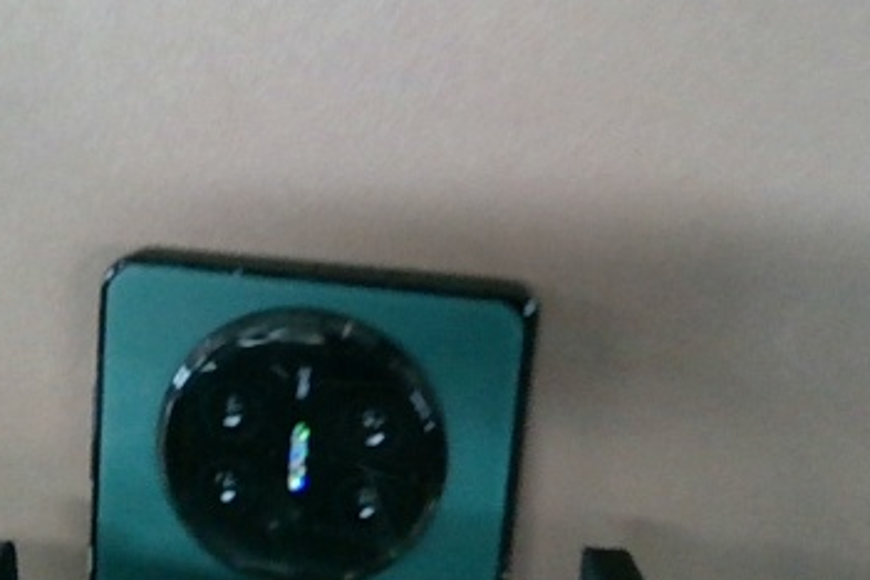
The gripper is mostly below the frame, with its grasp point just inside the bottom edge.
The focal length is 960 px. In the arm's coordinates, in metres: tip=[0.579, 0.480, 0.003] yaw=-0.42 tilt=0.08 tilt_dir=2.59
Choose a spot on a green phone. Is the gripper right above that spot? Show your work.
Green phone: pixel (296, 546)
Spot straight below the gripper: (307, 570)
Offset right in the image: about 0.000 m
Offset up in the image: about 0.010 m
Image right, in the arm's axes = (cos(yaw), sin(yaw)) = (cos(-0.42), sin(-0.42)) = (0.913, -0.408)
Image up, in the arm's axes = (-sin(yaw), cos(yaw)) = (0.408, 0.913)
Move = offset right * image right + offset up * image up = 0.000 * (0.913, -0.408) + 0.010 * (0.408, 0.913) = (0.004, 0.009) m
Goal = tip + move = (0.579, 0.480) + (0.004, 0.009) = (0.583, 0.489) m
Distance to move = sqrt(0.004^2 + 0.009^2) = 0.010 m
Lined up (within 0.02 m)? 0.010 < 0.02, so yes
